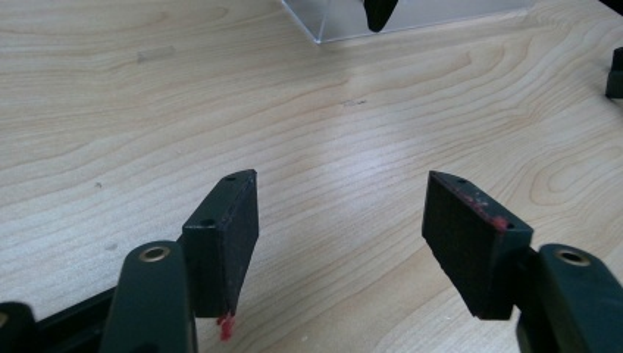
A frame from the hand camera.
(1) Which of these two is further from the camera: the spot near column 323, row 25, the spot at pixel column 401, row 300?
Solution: spot near column 323, row 25
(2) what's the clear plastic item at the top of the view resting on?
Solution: It's resting on the light wood-grain surface.
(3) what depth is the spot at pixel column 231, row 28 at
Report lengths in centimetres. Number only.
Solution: 22.3
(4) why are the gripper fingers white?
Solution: they aren't, they're black
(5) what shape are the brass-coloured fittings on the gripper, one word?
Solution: round
